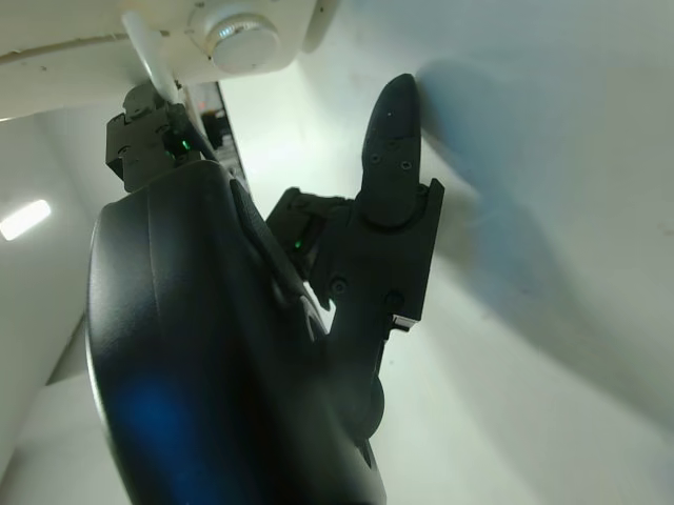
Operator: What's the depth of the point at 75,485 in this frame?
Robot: Roughly 192.0cm from the viewpoint.
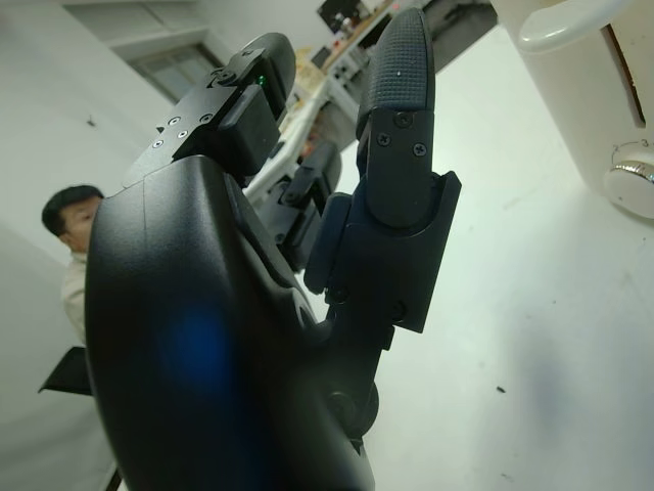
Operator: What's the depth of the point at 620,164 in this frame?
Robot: Roughly 11.9cm from the viewpoint.
